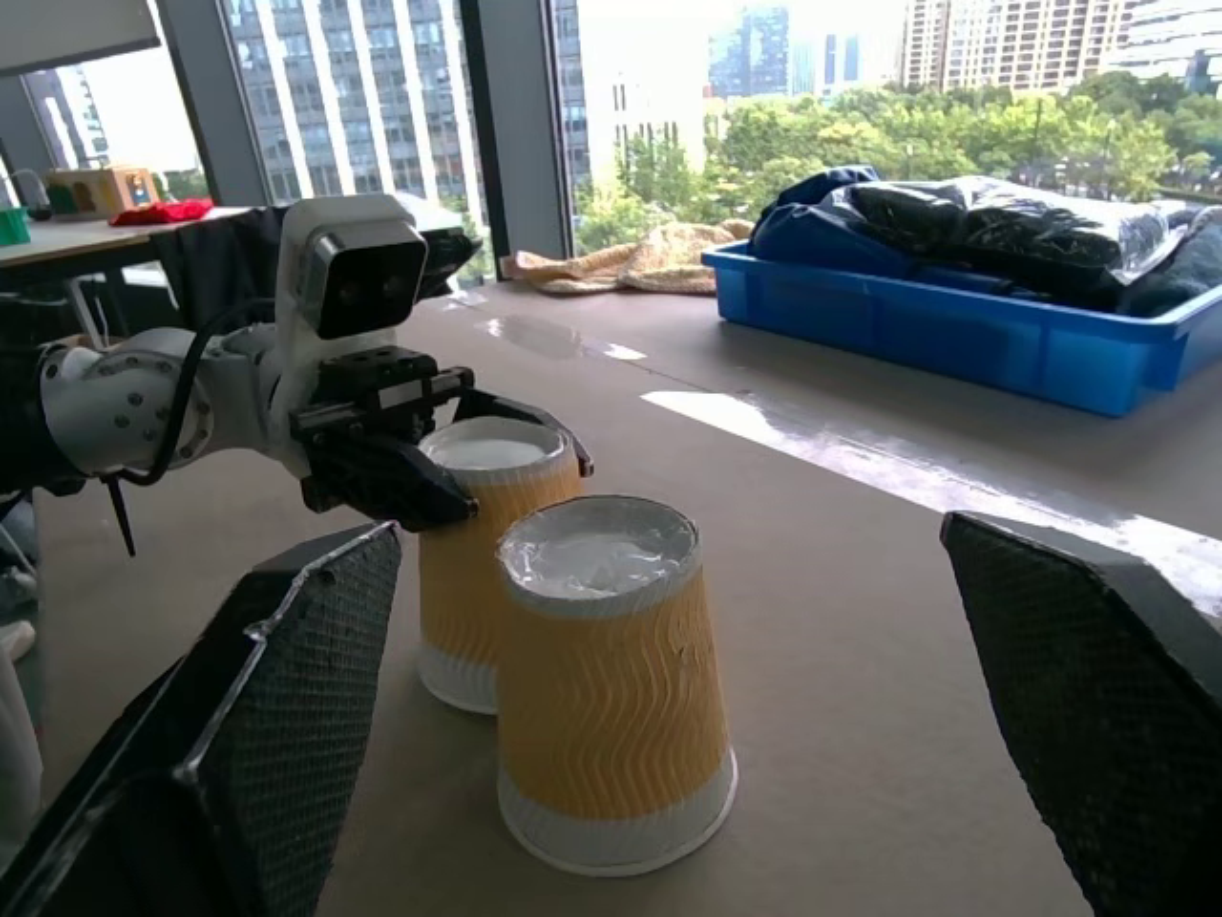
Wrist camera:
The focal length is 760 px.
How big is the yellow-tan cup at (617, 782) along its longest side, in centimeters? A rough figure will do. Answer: 10 centimeters or so.
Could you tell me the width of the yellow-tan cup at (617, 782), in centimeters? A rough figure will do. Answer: I'd estimate 6 centimeters.
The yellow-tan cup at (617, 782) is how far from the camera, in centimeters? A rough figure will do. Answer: Around 20 centimeters.
